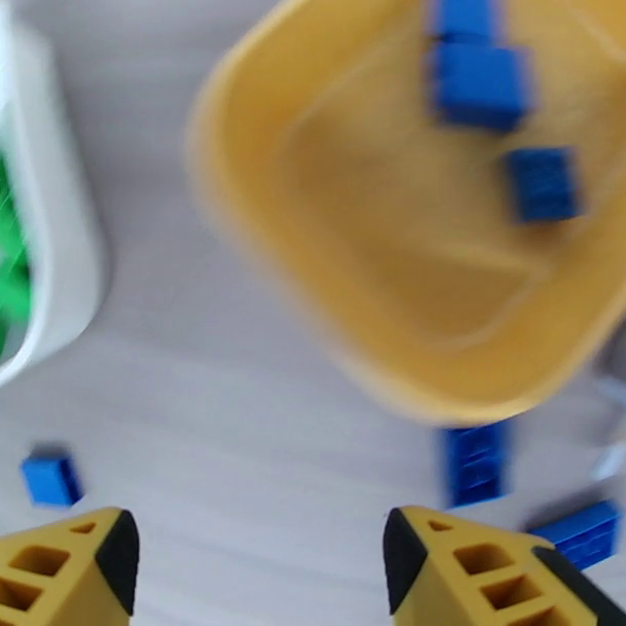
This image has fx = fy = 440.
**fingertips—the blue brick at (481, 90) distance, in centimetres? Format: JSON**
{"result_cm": 16.6}

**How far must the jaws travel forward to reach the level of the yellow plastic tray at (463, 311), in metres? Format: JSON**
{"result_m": 0.103}

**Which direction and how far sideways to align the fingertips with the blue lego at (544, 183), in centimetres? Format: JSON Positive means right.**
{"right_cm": 11.3}

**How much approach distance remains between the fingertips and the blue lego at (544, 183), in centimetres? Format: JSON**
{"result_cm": 9.8}

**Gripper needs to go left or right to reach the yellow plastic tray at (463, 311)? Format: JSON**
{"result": "right"}

